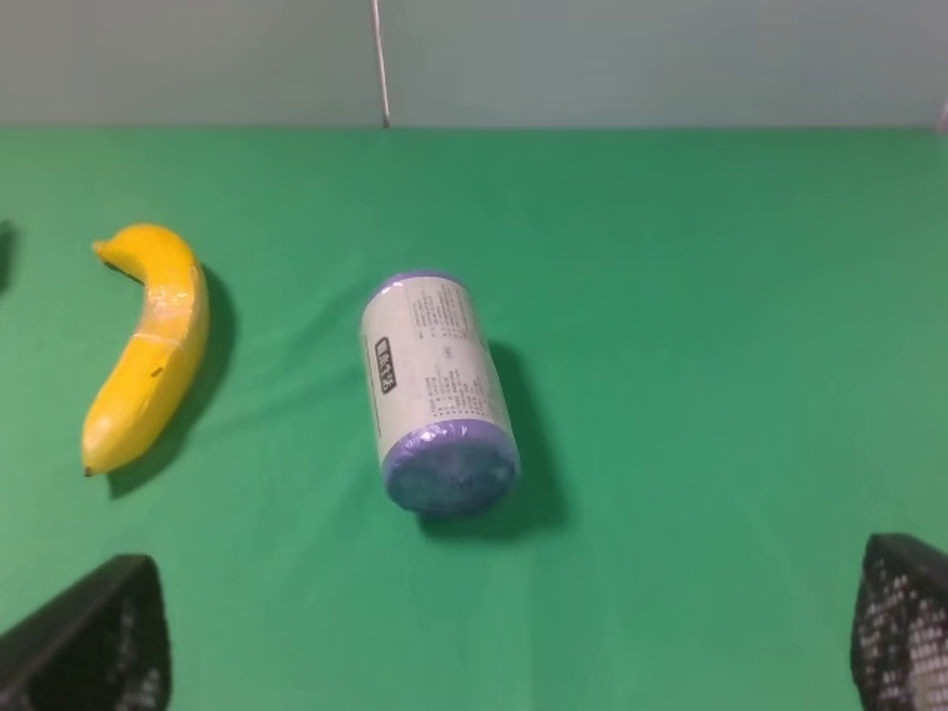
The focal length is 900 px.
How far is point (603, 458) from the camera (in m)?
0.45
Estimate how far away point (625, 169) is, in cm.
64.1
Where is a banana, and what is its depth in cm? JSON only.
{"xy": [145, 385], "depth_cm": 44.9}
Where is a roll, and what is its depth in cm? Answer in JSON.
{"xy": [449, 458], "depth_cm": 39.1}
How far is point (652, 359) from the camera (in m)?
0.51
